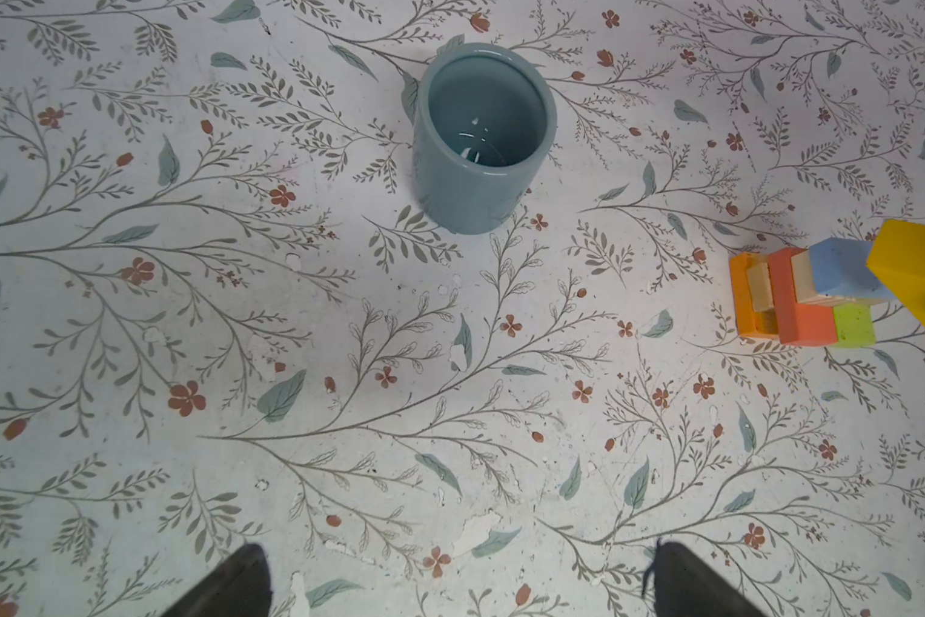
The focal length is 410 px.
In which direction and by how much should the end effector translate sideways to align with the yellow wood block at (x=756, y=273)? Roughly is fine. For the yellow wood block at (x=756, y=273): 8 in right.
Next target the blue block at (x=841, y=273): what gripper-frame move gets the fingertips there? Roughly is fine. The move is 9 in right, 0 in up and 6 in forward.
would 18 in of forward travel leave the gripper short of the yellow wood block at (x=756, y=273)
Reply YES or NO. NO.
